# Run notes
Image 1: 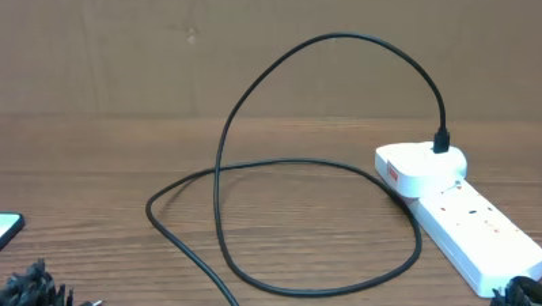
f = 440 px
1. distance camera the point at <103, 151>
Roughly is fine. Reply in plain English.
I'd estimate 0.56 m.
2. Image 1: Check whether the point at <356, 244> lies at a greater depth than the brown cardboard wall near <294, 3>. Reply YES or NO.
NO.
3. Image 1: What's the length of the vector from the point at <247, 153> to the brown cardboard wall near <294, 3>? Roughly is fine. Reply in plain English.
About 0.20 m.
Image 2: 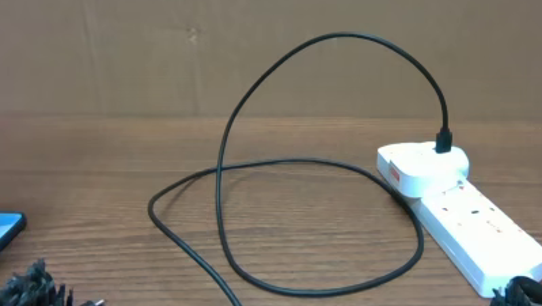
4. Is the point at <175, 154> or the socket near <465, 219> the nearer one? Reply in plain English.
The socket near <465, 219> is nearer.
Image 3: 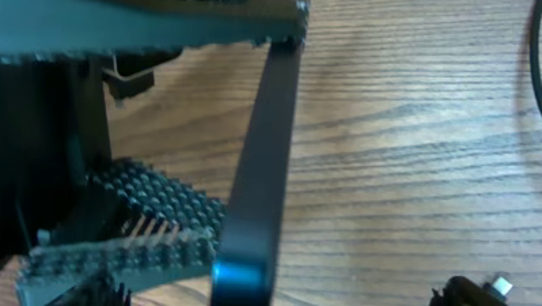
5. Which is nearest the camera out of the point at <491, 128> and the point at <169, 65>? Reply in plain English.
The nearer one is the point at <491, 128>.
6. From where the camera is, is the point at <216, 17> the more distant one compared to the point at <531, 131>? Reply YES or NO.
NO.
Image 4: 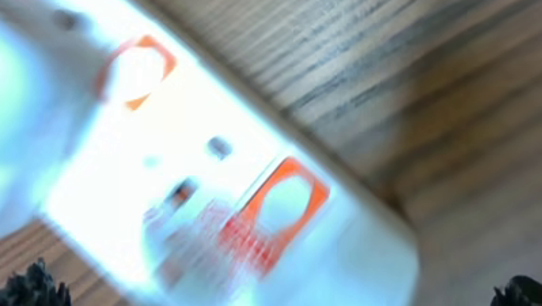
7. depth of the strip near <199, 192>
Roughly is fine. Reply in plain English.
I'd say 0.13 m.
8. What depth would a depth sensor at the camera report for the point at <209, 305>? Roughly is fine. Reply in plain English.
It's about 0.13 m away.
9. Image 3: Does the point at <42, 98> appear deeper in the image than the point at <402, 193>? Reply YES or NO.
NO.
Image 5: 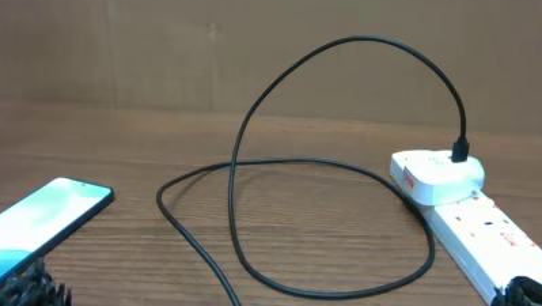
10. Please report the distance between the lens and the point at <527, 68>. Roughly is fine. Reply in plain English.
It's roughly 0.56 m from the lens.
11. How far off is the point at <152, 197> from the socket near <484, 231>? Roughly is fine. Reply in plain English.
About 0.31 m.
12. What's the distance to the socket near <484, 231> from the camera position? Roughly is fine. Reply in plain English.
Maybe 0.36 m.
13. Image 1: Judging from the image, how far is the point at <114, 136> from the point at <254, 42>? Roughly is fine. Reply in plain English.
Looks like 0.23 m.
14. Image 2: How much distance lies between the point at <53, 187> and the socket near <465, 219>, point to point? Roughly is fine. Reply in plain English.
It comes to 0.42 m.
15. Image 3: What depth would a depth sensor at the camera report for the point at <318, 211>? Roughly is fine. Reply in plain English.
Approximately 0.28 m.
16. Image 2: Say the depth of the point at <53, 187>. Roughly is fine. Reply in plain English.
0.49 m or so.
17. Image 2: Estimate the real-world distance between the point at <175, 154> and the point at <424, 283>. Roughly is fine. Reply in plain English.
It comes to 0.33 m.
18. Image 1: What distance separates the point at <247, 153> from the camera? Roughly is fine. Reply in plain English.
About 0.54 m.
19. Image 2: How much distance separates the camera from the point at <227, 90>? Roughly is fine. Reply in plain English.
Maybe 0.63 m.
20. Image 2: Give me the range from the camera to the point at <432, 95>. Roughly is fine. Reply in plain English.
Approximately 0.60 m.
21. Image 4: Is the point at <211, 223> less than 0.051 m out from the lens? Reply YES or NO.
NO.
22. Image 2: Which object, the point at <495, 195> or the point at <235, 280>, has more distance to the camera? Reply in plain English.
The point at <495, 195> lies farther out.
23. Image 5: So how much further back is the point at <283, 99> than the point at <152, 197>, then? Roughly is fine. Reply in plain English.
0.17 m behind.
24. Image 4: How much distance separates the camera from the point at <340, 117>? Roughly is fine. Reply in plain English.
Looks like 0.14 m.
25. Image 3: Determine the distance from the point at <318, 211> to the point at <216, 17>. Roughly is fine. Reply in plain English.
approx 0.19 m
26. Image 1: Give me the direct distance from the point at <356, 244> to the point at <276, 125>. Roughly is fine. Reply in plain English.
Just about 0.26 m.
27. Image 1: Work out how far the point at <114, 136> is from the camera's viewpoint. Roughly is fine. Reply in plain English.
Roughly 0.60 m.
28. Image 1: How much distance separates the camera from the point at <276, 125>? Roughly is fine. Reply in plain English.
Looks like 0.61 m.
